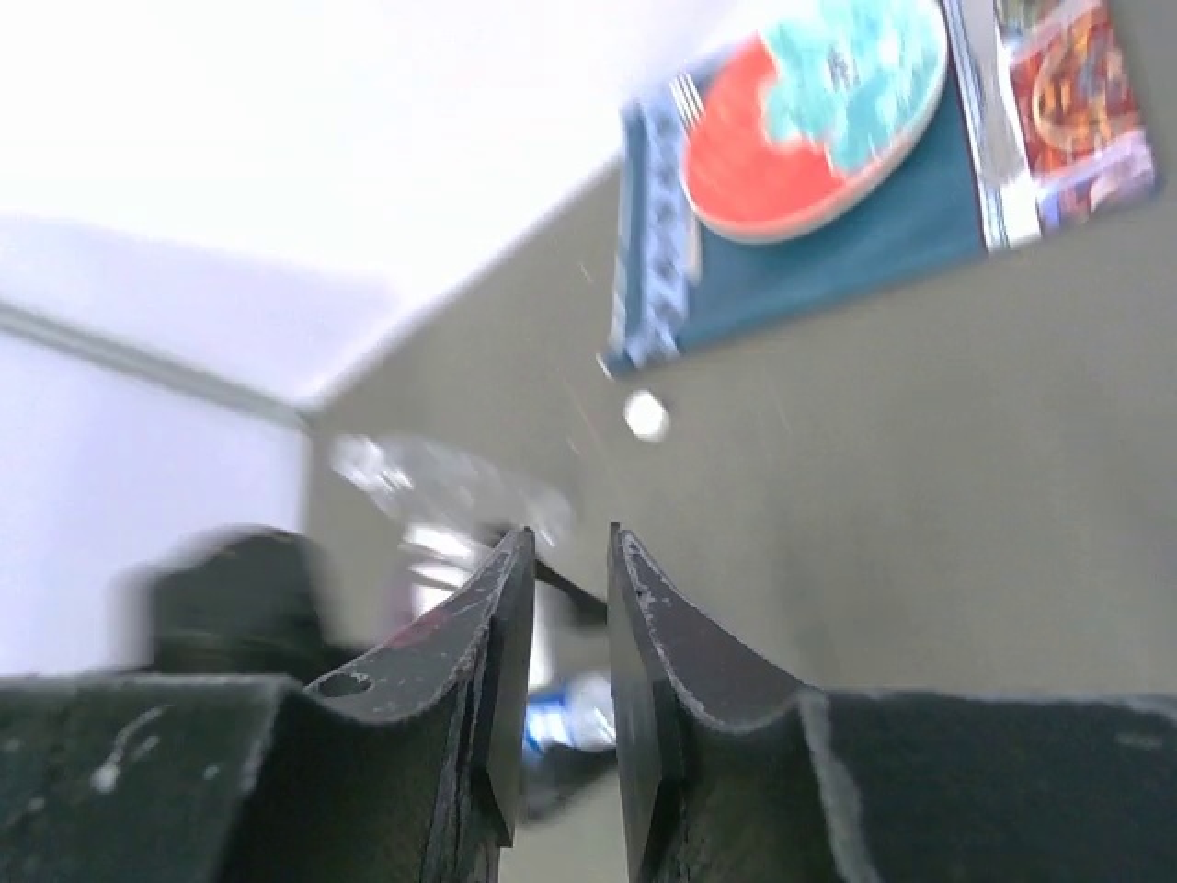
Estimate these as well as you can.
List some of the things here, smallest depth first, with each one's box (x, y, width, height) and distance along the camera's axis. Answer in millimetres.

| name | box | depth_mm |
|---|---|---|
| silver fork | [960, 0, 66, 186] | 455 |
| blue placemat | [601, 0, 466, 375] | 475 |
| clear plastic bottle | [333, 434, 241, 254] | 539 |
| white bottle cap | [625, 390, 44, 53] | 591 |
| silver fork | [669, 74, 35, 209] | 679 |

